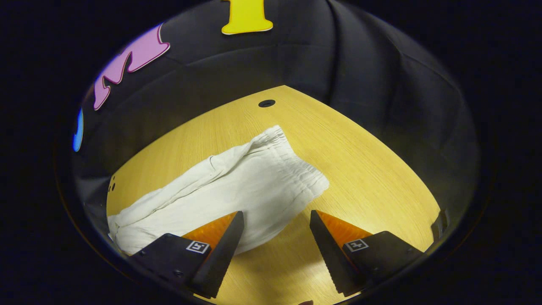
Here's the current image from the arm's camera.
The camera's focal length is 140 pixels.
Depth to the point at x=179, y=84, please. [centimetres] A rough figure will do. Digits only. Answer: 32
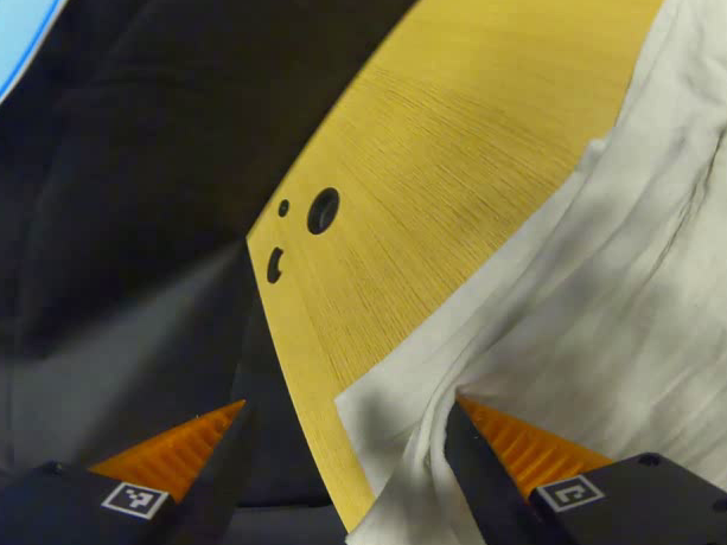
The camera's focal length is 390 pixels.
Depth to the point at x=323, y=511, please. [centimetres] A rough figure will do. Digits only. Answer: 47
